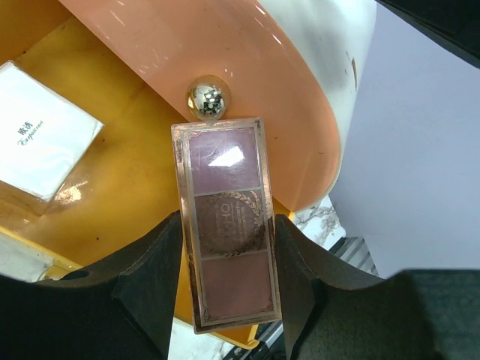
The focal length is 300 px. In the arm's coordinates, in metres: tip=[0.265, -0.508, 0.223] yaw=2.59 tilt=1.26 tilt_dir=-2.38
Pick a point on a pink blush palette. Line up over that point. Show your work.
Pink blush palette: pixel (220, 155)
Going straight down, the gripper lands at: (229, 220)
Gap right in the picture ≈ -0.009 m
Gap up in the picture ≈ 0.031 m
Picture right, in the arm's axes = (cos(yaw), sin(yaw)) = (cos(2.59), sin(2.59)) = (-0.852, 0.524)
Picture up, in the arm's axes = (-sin(yaw), cos(yaw)) = (-0.524, -0.852)
Move = gap right × picture right + gap up × picture up = -0.009 × (-0.852, 0.524) + 0.031 × (-0.524, -0.852) = (-0.009, -0.031) m
Target = tip + move = (0.265, -0.508) + (-0.009, -0.031) = (0.256, -0.539) m
Length of the move = √((-0.009)² + (-0.031)²) = 0.032 m
Already lined up (within 0.02 m)? 0.032 ≥ 0.02, so no
